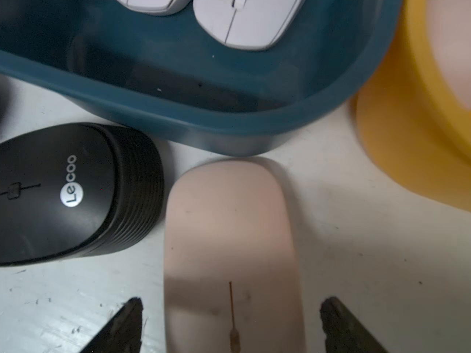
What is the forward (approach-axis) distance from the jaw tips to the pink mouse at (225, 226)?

0.022 m

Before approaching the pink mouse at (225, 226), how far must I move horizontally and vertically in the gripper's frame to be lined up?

left: 0.004 m, up: 0.020 m

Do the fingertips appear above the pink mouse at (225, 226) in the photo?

no

